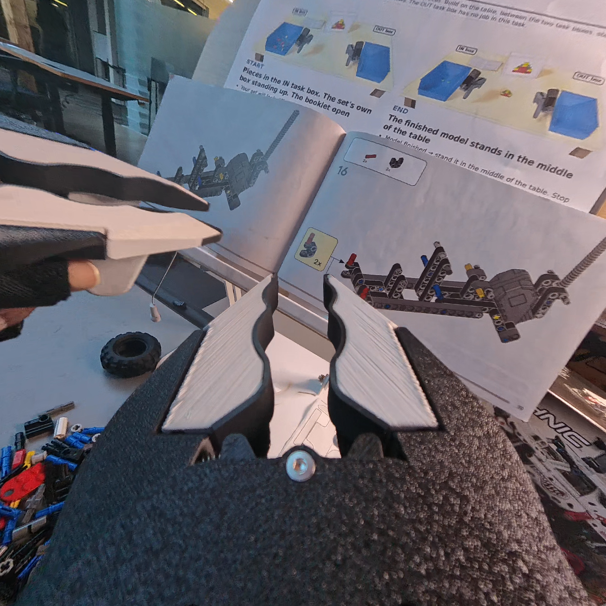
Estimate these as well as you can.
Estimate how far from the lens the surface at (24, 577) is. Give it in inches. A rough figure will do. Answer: In camera coordinates, the surface at (24, 577) has a depth of 6 inches.
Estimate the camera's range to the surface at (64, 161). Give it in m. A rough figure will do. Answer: Looking through the camera, the surface at (64, 161) is about 0.13 meters away.
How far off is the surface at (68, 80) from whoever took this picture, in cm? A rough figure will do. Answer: In this image, the depth of the surface at (68, 80) is roughly 237 centimeters.
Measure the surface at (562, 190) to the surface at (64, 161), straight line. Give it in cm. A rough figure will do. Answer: Measured in 3D, the distance from the surface at (562, 190) to the surface at (64, 161) is 28 centimeters.
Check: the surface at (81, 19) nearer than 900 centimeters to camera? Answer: Yes
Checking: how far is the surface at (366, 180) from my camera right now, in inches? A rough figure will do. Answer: The surface at (366, 180) has a depth from the camera of 7 inches.
